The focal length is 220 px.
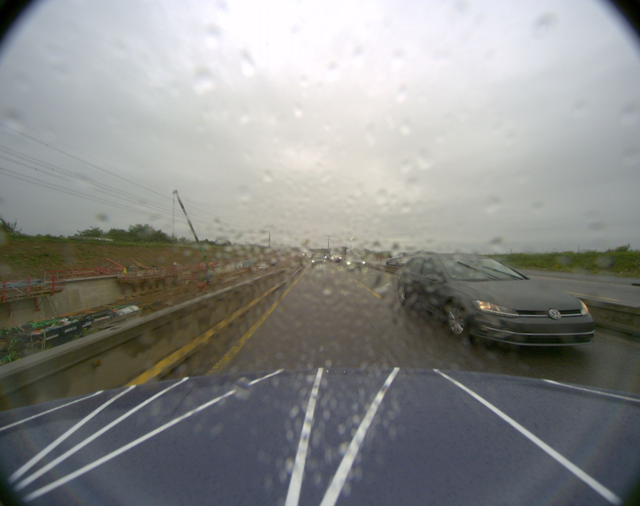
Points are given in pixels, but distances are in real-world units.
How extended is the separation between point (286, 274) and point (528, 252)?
30385 mm

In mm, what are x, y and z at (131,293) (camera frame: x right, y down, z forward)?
(-31489, 6261, 37262)

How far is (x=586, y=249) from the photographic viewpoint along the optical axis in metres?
21.4

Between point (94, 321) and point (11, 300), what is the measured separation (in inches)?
455

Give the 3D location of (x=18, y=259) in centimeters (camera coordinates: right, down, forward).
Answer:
(-3871, 52, 2870)

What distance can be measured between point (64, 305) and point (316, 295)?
36900mm

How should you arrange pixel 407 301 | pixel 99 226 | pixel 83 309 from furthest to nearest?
pixel 99 226 → pixel 83 309 → pixel 407 301

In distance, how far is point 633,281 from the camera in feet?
35.3

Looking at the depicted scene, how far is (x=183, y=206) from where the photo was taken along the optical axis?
124ft

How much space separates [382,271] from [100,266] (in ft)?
148

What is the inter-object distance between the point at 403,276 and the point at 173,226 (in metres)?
39.2

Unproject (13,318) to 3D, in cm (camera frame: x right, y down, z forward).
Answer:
(-3183, 648, 2328)

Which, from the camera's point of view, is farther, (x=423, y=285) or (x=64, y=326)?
(x=64, y=326)

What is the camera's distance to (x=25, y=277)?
87.5 ft

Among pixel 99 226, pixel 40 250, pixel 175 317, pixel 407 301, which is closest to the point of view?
pixel 175 317

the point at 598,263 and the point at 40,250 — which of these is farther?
the point at 40,250

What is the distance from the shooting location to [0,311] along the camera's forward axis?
2247cm

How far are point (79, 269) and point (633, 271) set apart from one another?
2343 inches

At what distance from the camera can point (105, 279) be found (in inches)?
1314

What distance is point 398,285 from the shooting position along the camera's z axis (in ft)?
21.3

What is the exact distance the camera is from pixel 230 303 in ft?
16.6

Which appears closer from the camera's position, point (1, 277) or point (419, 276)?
point (419, 276)

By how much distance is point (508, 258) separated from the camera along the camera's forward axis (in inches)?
1002
